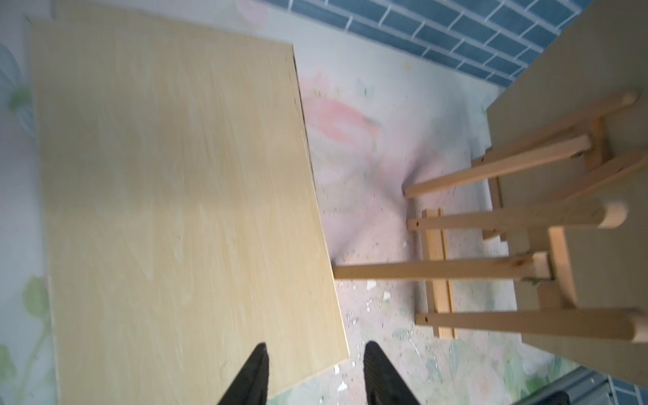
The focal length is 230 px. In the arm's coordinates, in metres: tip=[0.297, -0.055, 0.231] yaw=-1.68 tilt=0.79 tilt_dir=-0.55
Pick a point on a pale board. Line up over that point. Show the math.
Pale board: pixel (190, 265)
Where the gripper would land: (250, 297)
Offset right in the picture ≈ -0.072 m
Offset up in the picture ≈ 0.037 m
Picture right, in the arm's axes = (cos(yaw), sin(yaw)) = (cos(-1.68), sin(-1.68)) = (-0.109, -0.994)
Picture up, in the arm's axes = (-sin(yaw), cos(yaw)) = (0.994, -0.109)
Move = offset right × picture right + offset up × picture up = -0.072 × (-0.109, -0.994) + 0.037 × (0.994, -0.109) = (0.045, 0.068) m
New position = tip + move = (0.297, -0.055) + (0.045, 0.068) = (0.342, 0.013) m
Length of the move = √(0.045² + 0.068²) = 0.082 m
Lined up to begin with (within 0.02 m)? 0.082 ≥ 0.02, so no
